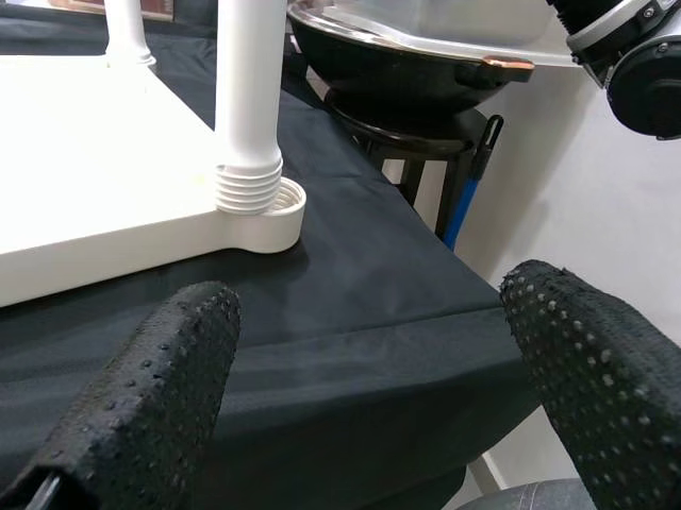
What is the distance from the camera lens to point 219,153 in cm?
29.2

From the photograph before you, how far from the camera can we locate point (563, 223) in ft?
2.566

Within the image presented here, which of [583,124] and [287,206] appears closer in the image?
[287,206]

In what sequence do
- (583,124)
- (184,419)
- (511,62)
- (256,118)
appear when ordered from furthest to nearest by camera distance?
(583,124) > (511,62) > (256,118) > (184,419)

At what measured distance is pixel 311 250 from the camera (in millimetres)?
348

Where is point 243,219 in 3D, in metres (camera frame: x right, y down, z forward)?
(-0.074, -0.026, 0.315)

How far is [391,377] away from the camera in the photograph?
0.260 metres

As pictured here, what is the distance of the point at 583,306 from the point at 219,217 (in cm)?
27.3

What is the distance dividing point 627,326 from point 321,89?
2.344ft

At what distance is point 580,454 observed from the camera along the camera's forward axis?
7.5cm

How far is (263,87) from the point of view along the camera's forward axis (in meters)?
0.267

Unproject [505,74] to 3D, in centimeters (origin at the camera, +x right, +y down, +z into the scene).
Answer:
(20.2, -22.6, 53.6)

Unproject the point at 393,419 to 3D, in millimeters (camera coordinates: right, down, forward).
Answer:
(31, 103, 269)

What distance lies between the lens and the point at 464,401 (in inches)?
11.10

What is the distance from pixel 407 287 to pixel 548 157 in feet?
1.972

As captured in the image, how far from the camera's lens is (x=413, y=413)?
27.3cm

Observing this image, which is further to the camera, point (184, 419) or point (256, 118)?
point (256, 118)

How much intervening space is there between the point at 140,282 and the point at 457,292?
0.746 feet

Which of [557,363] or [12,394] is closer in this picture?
[557,363]

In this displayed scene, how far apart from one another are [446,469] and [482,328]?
0.142 metres

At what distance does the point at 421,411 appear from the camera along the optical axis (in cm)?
27.5

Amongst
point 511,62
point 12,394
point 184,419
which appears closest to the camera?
point 184,419

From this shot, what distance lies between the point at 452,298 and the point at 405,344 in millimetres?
65
